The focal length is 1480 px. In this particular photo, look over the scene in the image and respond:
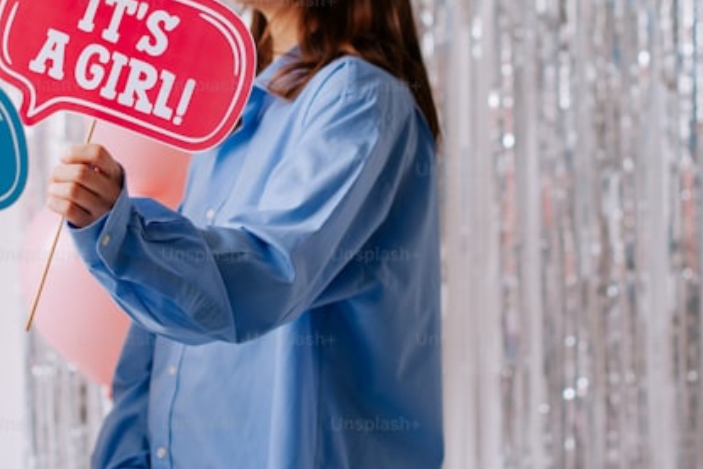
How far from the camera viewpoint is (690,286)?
2.83 metres

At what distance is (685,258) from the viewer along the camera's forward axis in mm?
2824

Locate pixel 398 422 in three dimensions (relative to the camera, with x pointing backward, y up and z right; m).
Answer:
(-1.59, -0.20, 0.05)

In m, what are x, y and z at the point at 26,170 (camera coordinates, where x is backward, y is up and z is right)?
(-1.31, 0.06, -0.29)

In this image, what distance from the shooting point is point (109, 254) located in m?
1.25

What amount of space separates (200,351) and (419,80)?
0.38 m

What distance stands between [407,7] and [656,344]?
1.36 metres

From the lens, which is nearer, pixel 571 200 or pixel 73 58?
pixel 73 58

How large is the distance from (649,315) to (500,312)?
0.29 m

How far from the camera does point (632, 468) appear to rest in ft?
9.38

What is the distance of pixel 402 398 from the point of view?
1.58 m

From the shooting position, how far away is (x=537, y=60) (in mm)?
2761

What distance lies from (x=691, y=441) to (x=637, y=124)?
609 millimetres

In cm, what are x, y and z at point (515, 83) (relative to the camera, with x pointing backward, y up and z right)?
(-276, 28, 31)

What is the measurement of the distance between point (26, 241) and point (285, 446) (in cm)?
108

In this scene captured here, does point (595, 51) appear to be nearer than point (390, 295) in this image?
No

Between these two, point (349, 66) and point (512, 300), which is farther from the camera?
point (512, 300)

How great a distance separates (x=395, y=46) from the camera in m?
1.61

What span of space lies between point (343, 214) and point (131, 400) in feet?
1.28

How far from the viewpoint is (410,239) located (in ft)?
5.17

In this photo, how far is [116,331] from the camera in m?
2.25
